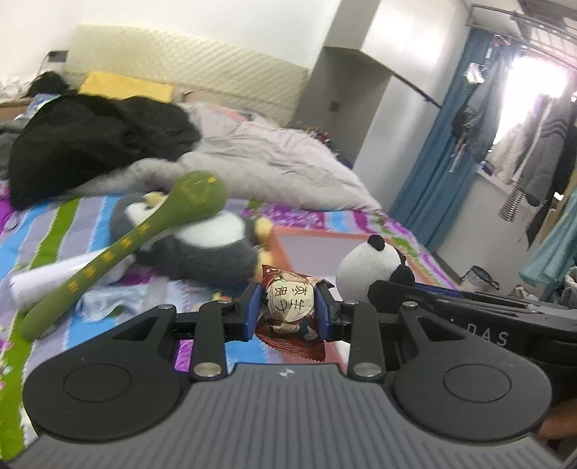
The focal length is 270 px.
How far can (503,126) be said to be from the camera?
121.6 cm

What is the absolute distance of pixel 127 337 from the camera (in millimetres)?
73

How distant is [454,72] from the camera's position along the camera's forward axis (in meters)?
1.816

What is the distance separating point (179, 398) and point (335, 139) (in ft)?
7.701

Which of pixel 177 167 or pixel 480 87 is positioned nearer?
pixel 177 167

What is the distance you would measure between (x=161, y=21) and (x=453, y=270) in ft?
10.160

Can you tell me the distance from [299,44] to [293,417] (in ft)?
7.393

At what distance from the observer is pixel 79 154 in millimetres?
448

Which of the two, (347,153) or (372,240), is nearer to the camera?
(372,240)

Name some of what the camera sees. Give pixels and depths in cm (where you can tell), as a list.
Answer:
- long green plush stick (123,249): 35.4 cm
- small red snack packet (290,307): 13.4 cm
- white tube (43,278)
- grey duvet (274,166)
- grey penguin plush (206,249): 42.3 cm
- black garment (90,141): 46.4 cm

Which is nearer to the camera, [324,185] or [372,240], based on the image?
[372,240]

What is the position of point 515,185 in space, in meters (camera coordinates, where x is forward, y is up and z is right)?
(1.204, 0.248, 1.391)

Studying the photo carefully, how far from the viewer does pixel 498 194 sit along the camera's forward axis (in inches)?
68.62

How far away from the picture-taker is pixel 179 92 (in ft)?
5.174

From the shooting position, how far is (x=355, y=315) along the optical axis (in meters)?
0.094

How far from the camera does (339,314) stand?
0.106 meters

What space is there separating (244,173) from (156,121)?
0.405 m

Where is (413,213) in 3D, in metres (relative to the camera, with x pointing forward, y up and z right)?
(2.390, 0.121, 1.197)
